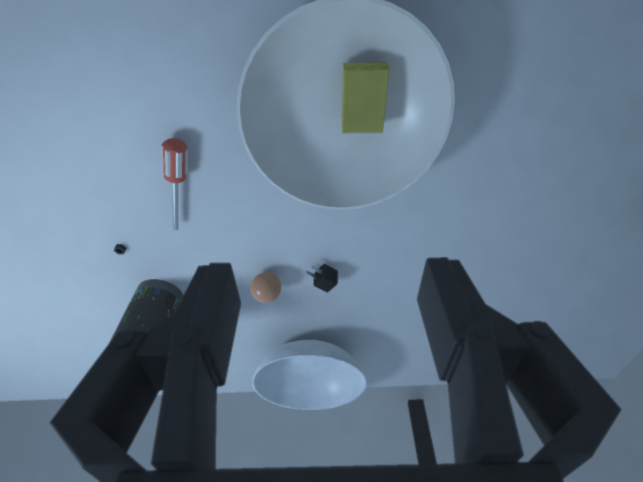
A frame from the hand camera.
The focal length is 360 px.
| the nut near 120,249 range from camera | 475 mm. |
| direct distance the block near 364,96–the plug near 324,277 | 239 mm. |
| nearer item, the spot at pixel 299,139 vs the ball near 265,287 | The spot at pixel 299,139. |
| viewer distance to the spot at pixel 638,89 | 336 mm. |
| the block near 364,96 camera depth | 314 mm. |
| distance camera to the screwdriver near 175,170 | 368 mm. |
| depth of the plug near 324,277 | 472 mm. |
